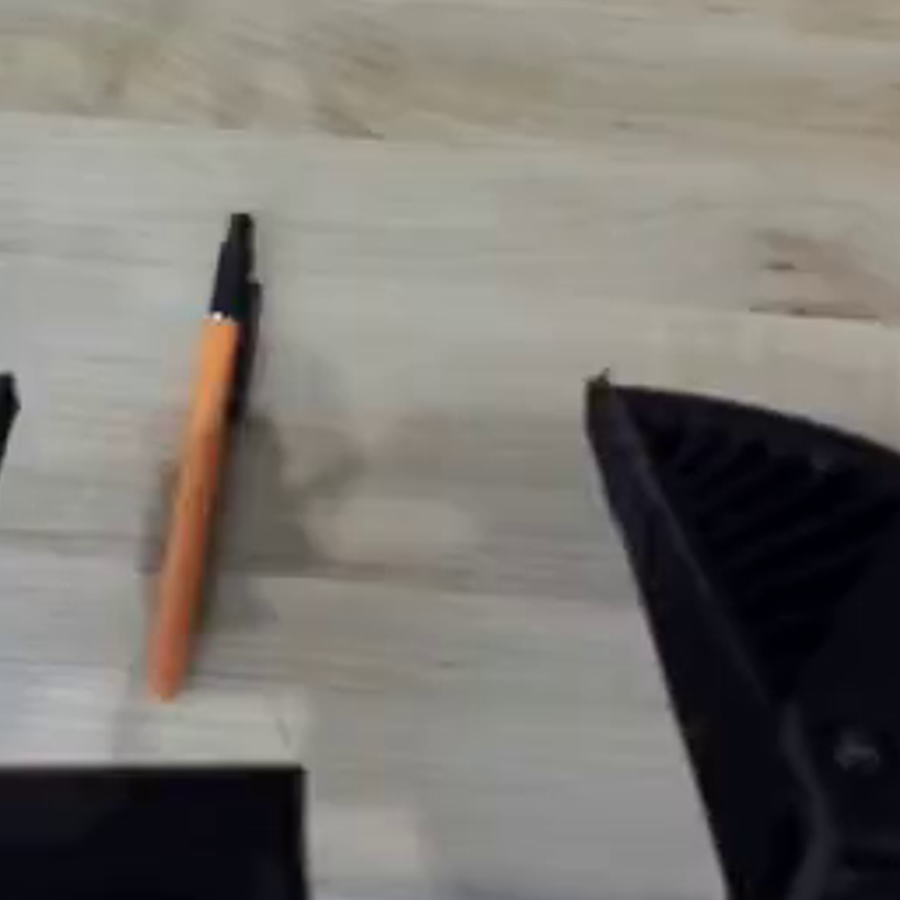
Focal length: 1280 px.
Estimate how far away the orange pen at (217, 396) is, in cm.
37.9
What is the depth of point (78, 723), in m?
0.377
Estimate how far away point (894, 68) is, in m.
0.404
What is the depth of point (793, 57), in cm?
40.6
